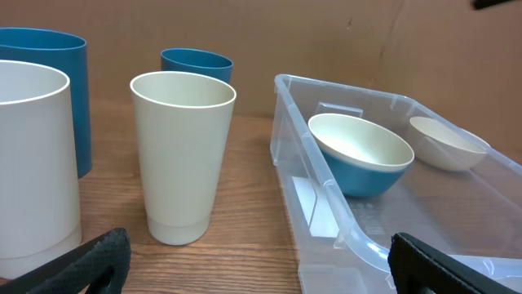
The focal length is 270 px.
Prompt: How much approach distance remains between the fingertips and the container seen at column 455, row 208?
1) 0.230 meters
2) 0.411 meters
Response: 1

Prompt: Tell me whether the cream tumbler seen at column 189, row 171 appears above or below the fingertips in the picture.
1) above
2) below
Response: 1

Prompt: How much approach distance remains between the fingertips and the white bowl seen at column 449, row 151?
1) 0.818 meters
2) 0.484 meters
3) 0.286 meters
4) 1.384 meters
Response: 3

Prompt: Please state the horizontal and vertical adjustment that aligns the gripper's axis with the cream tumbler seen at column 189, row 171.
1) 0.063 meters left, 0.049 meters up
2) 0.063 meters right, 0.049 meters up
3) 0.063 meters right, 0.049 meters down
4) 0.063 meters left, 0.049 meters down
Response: 4

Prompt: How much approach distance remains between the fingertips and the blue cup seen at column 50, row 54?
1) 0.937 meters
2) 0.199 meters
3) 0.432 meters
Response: 2

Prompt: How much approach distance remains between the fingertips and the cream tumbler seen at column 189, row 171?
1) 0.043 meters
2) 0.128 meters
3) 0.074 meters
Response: 2

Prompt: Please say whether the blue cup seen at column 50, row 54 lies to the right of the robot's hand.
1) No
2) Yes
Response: 1

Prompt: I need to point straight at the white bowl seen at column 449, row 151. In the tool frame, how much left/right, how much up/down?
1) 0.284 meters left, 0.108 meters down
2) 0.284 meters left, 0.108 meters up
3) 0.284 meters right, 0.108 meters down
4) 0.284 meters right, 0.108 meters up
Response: 3

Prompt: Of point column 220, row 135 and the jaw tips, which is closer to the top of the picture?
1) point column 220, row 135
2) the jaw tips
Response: 1

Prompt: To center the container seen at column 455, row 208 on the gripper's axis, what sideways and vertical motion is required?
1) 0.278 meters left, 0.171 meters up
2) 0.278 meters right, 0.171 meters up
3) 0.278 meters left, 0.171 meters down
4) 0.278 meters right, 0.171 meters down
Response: 4

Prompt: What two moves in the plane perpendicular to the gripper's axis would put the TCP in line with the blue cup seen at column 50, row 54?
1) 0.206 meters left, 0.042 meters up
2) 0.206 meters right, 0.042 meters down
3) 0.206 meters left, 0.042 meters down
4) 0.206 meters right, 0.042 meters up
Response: 1

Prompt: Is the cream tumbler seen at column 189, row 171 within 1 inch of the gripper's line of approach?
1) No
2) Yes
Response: 1

